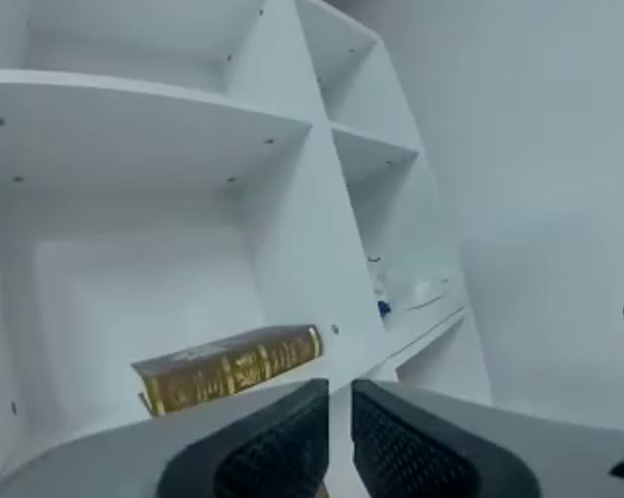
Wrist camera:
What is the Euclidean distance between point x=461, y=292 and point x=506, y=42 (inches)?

~29.8 in

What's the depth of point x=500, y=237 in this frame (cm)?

Depth: 75.2 cm.

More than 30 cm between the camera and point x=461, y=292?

Yes

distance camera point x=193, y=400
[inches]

It's 11.0 in away.

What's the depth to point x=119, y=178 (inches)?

15.2 in, roughly.

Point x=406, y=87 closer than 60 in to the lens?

Yes

